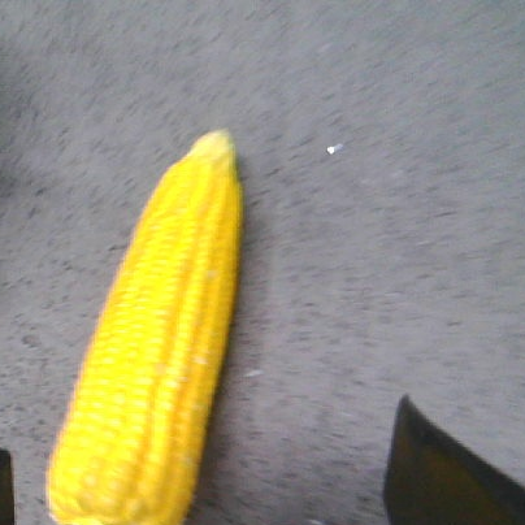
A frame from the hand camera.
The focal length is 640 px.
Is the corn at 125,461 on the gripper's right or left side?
left
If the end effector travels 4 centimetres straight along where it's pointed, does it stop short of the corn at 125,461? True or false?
true
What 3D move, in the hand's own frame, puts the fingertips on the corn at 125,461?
left 2.2 centimetres, down 4.7 centimetres and forward 7.1 centimetres
